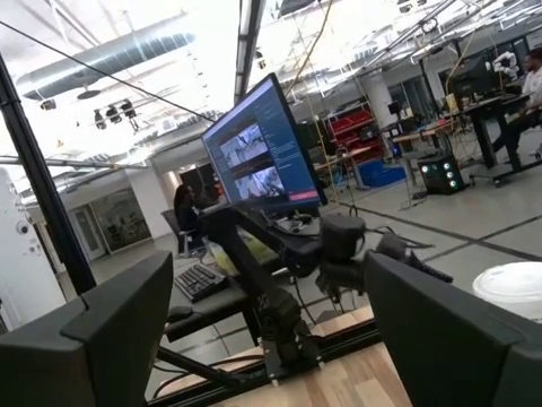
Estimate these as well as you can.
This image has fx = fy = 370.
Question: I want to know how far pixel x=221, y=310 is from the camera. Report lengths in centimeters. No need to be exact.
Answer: 122

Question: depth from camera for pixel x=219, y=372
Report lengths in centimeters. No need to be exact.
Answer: 81

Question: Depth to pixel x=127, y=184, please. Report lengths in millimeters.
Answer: 5199

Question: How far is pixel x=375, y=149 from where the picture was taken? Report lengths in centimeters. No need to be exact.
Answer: 577

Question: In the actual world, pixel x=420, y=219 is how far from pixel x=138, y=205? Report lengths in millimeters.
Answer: 3741

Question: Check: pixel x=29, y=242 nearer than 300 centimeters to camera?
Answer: Nope.

